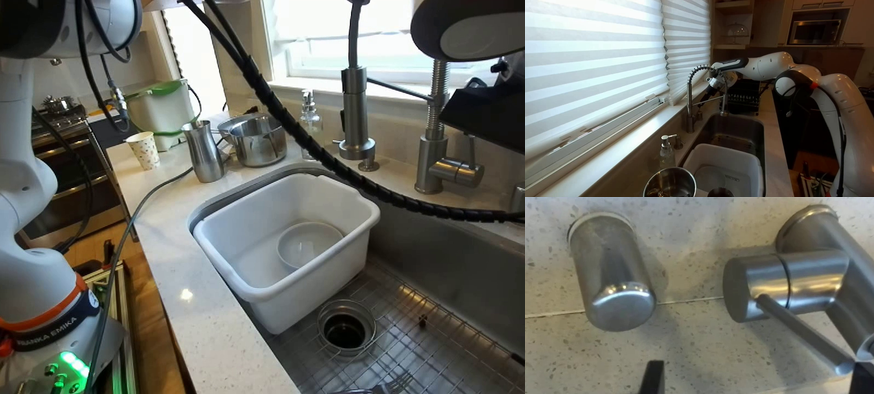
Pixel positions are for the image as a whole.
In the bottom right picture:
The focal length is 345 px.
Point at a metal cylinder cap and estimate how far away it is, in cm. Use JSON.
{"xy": [612, 272], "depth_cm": 19.7}
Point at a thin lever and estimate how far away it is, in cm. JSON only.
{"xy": [803, 334], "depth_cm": 18.5}
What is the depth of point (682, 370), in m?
0.264
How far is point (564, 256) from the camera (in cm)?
24.0
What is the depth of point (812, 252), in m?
0.237
